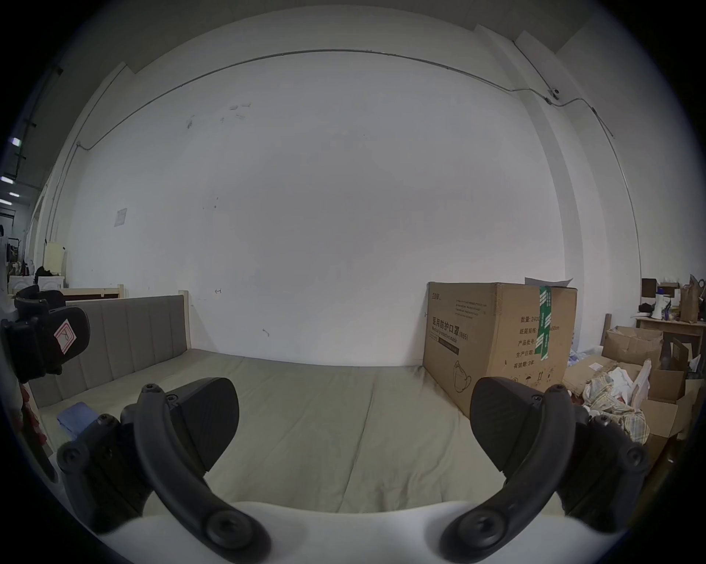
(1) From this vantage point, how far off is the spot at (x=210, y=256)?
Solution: 1.108 m
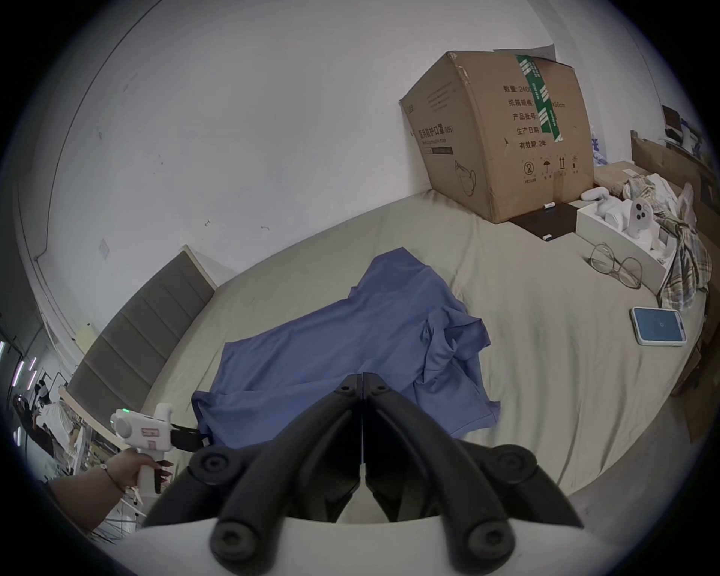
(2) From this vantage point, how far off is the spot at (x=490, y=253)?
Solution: 0.427 m
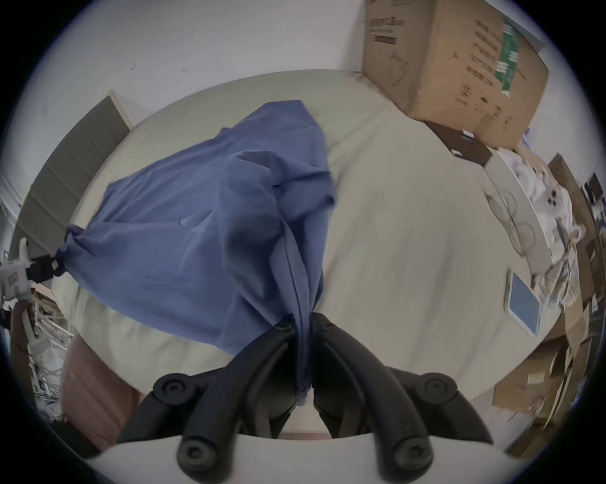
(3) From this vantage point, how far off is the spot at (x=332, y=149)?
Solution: 0.268 m
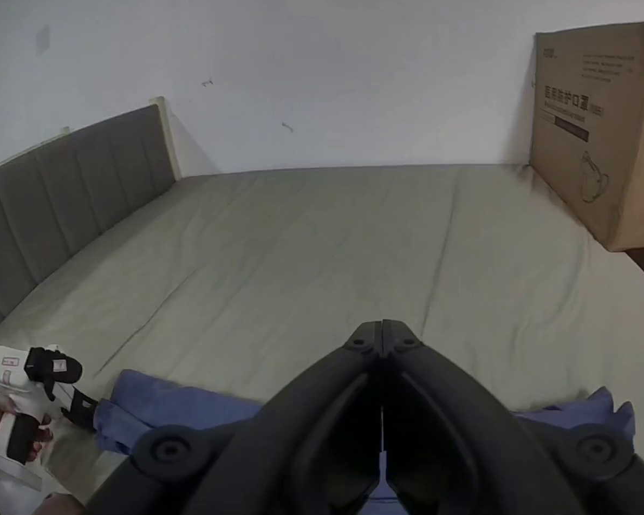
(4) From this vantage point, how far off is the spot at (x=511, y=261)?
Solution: 0.521 m
